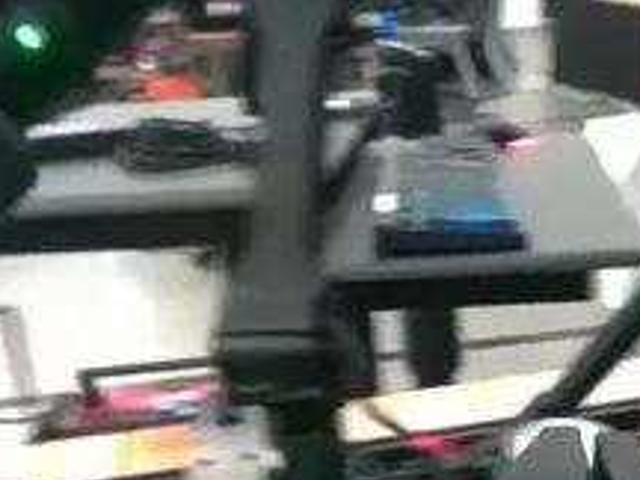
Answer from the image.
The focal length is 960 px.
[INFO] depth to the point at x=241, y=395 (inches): 24.7
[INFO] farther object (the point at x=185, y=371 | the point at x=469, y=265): point at x=185, y=371
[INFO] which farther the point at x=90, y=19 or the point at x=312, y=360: point at x=312, y=360
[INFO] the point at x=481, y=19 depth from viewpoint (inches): 163.9
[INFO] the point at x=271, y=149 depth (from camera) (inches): 25.2
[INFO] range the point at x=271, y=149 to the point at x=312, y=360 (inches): 5.5
